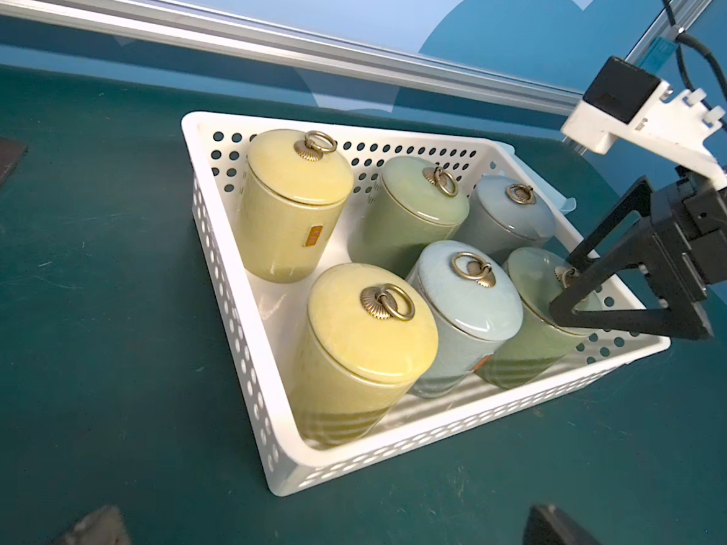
Q1. If a cover slid in from the right edge of the image, would the green canister located at <415, 214> be hidden after or before the yellow canister located at <299, 178>?
A1. Before

Q2. If the green canister located at <415, 214> drifted to the left in the image and the yellow canister located at <299, 178> didn't move, would the two get closer horizontally?
A2. Yes

